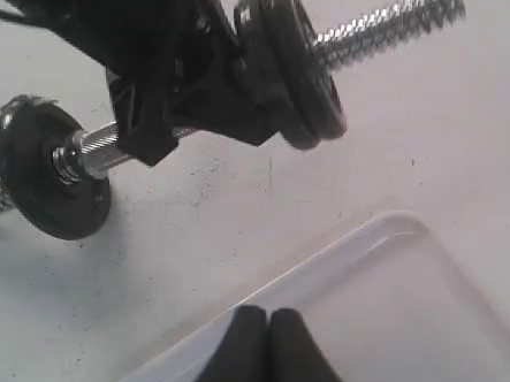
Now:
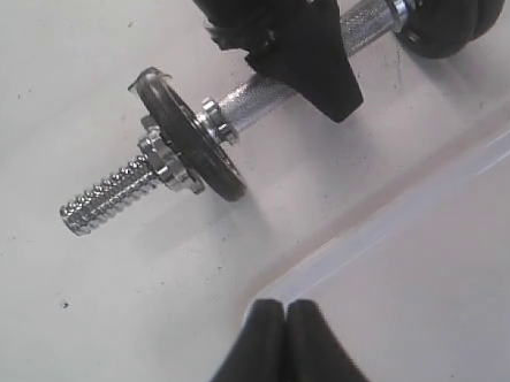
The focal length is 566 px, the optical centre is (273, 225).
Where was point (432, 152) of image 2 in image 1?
[295, 252]
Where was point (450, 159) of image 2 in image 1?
[311, 260]
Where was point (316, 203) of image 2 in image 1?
[184, 295]
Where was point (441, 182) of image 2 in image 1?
[302, 281]
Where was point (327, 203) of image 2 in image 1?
[195, 295]
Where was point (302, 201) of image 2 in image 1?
[171, 293]
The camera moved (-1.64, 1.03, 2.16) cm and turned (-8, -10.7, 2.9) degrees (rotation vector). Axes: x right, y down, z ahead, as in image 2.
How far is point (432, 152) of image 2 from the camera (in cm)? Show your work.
Match in image 1: (295, 252)
Lens distortion: small
Corrected for the turn = (295, 252) rotated by (8, 10.7, -2.9) degrees = (403, 168)
Disparity in x = 403 − 432 = -29 px
Pixels from centre = 403 − 273 = 130 px
Depth = (focal length × move right − pixels from centre × move ahead) / disparity = (566 × (-1.64) − 130 × 2.16) / (-29) = (-928.24 − 280.8) / (-29) = -1209.04 / (-29) = 41.7 cm
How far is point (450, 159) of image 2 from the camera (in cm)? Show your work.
Match in image 1: (311, 260)
Lens distortion: small
Corrected for the turn = (311, 260) rotated by (8, 10.7, -2.9) degrees = (420, 176)
Disparity in x = 420 − 450 = -30 px
Pixels from centre = 420 − 273 = 147 px
Depth = (focal length × move right − pixels from centre × move ahead) / disparity = (566 × (-1.64) − 147 × 2.16) / (-30) = (-928.24 − 317.52) / (-30) = -1245.76 / (-30) = 41.5 cm
